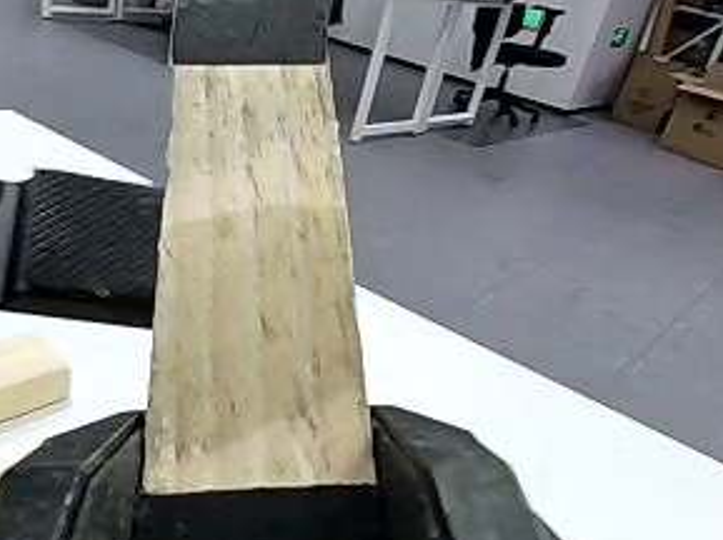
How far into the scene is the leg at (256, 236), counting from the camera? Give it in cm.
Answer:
I'd say 10.9 centimeters.
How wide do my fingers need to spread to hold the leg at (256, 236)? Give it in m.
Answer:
Probably around 0.028 meters.
